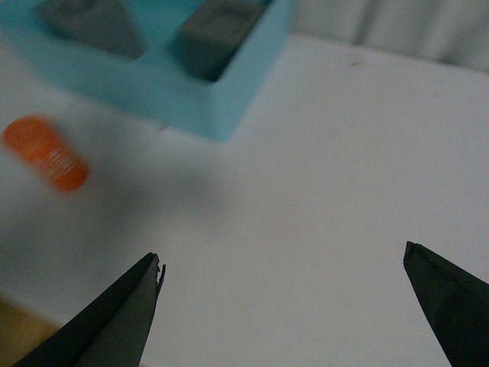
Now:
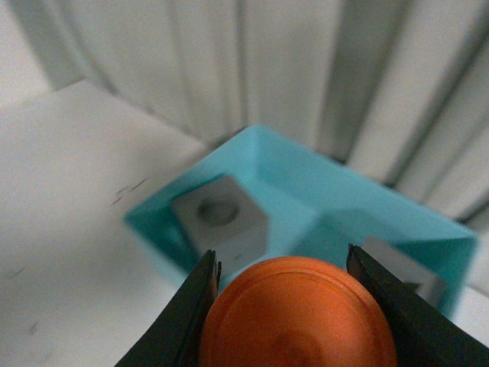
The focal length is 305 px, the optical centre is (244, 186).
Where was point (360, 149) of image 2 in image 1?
out of view
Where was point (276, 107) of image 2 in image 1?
out of view
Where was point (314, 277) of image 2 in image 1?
moved
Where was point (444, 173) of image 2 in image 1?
out of view
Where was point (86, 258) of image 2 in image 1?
out of view
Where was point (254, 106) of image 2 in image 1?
out of view
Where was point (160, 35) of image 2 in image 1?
out of view
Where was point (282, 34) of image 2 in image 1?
out of view
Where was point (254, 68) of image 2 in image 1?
out of view
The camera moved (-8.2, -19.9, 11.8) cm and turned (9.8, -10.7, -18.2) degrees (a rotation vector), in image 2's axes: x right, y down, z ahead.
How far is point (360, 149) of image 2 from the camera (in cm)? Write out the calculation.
Same point in image 1: out of view, so can't triangulate
Depth ≈ 36.8 cm
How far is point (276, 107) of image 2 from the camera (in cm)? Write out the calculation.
Same point in image 1: out of view, so can't triangulate
Depth ≈ 41.3 cm
